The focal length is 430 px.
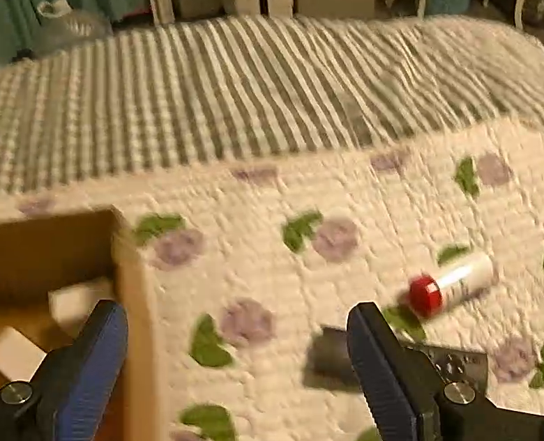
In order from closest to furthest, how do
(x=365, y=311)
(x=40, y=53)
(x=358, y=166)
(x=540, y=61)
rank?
(x=365, y=311) < (x=358, y=166) < (x=540, y=61) < (x=40, y=53)

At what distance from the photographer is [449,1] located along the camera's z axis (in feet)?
5.83

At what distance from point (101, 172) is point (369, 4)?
6.225ft

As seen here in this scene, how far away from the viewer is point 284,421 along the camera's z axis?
0.988 ft

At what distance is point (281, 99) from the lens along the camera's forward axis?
1.544 feet

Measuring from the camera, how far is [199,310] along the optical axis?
0.35m

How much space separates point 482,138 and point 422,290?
0.21 metres

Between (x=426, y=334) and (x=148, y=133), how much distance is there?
337 millimetres

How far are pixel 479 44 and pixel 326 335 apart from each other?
1.658 ft

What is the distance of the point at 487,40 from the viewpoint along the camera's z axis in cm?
56.8

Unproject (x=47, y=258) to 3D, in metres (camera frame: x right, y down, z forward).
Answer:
(-0.172, 0.031, 0.298)

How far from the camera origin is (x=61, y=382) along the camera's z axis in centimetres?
7.7

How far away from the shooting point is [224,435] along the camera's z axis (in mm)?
291

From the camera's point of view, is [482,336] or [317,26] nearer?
[482,336]

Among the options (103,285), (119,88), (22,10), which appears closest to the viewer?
(103,285)

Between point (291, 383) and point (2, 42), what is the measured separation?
2.14 metres

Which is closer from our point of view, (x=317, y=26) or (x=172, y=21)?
(x=317, y=26)

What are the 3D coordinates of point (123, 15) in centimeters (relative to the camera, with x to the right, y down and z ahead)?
(-78.3, -110.4, 202.7)

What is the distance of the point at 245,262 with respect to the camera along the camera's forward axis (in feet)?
1.23

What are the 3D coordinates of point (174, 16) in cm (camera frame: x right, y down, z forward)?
(-51.1, -110.3, 209.3)

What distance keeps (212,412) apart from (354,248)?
0.620 ft

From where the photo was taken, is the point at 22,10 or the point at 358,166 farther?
the point at 22,10

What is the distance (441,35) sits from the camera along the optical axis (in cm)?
58.3
